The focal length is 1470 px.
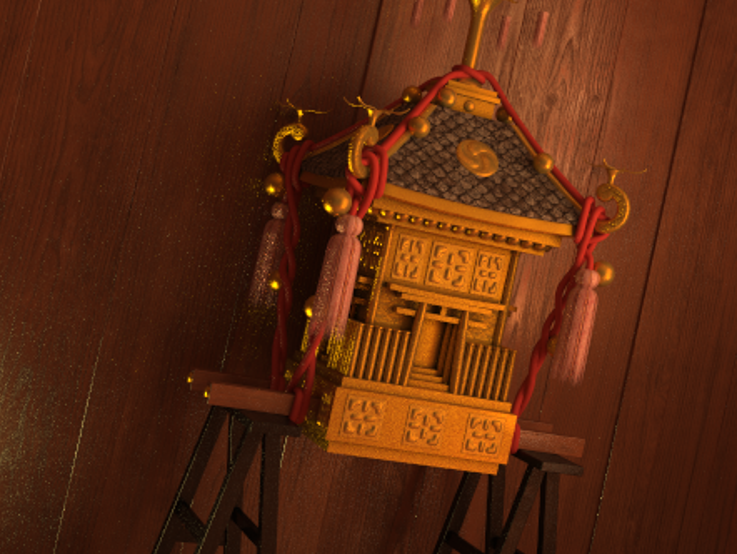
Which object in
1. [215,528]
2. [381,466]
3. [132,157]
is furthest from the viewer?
[381,466]

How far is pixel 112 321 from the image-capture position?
10.6 feet

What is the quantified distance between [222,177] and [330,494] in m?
0.75

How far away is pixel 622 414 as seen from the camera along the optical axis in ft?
11.8

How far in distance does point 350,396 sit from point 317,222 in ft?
1.92

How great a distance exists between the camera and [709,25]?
3.57 m

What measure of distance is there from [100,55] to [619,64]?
3.92 feet

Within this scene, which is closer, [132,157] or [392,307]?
[392,307]

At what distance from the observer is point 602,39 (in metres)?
3.49

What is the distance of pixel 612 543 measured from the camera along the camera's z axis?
362 cm

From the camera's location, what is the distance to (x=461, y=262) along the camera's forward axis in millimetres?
2963

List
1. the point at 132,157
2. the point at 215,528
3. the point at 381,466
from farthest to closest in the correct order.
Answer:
1. the point at 381,466
2. the point at 132,157
3. the point at 215,528

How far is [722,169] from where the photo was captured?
3.63 meters

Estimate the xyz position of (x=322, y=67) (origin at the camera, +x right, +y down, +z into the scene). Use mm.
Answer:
(-98, -461, 3301)

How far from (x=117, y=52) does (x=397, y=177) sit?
0.73 metres

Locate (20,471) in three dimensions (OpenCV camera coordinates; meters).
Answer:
(-0.70, 0.39, 3.20)

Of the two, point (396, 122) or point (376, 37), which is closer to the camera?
point (396, 122)

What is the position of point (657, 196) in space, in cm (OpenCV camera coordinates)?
(71, -20, 358)

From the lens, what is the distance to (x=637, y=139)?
140 inches

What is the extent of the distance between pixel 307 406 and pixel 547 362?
818 millimetres

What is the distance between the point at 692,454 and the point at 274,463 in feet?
4.20

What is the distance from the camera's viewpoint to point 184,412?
3.29 metres

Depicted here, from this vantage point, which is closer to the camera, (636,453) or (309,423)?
(309,423)
